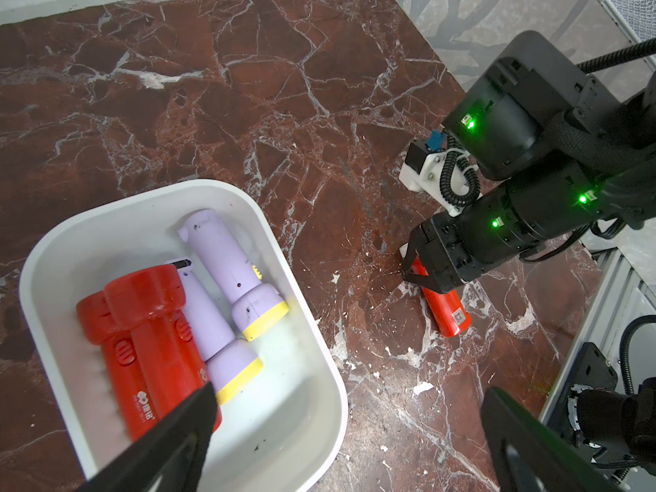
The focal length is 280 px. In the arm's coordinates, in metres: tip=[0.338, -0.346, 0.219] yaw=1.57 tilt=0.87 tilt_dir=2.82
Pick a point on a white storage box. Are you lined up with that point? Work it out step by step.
White storage box: at (280, 434)
Where the gripper would land if lowered straight down: (278, 367)
Error right in the image: about 0.006 m
Error up in the image: about -0.055 m
Image right, in the arm's axes = (cos(yaw), sin(yaw)) = (cos(1.57), sin(1.57)) = (0.001, 1.000)
Image up, in the arm's axes = (-sin(yaw), cos(yaw)) = (-1.000, 0.001)
Move = error right * image right + error up * image up = 0.006 * (0.001, 1.000) + (-0.055) * (-1.000, 0.001) = (0.055, 0.006) m
Goal = tip + move = (0.338, -0.346) + (0.055, 0.006) = (0.393, -0.340) m
Distance to move = sqrt(0.055^2 + 0.006^2) = 0.055 m
Lined up (within 0.02 m)? 0.055 >= 0.02, so no
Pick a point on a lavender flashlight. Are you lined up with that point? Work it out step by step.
Lavender flashlight: at (260, 306)
Where the gripper would land if lowered straight down: (278, 367)
Error right in the image: about -0.024 m
Error up in the image: about 0.050 m
Image right, in the arm's axes = (cos(yaw), sin(yaw)) = (cos(1.57), sin(1.57)) = (0.001, 1.000)
Image up, in the arm's axes = (-sin(yaw), cos(yaw)) = (-1.000, 0.001)
Move = error right * image right + error up * image up = -0.024 * (0.001, 1.000) + 0.050 * (-1.000, 0.001) = (-0.050, -0.024) m
Goal = tip + move = (0.338, -0.346) + (-0.050, -0.024) = (0.288, -0.370) m
Distance to move = sqrt((-0.050)^2 + (-0.024)^2) = 0.055 m
Lined up (within 0.02 m)? 0.055 >= 0.02, so no
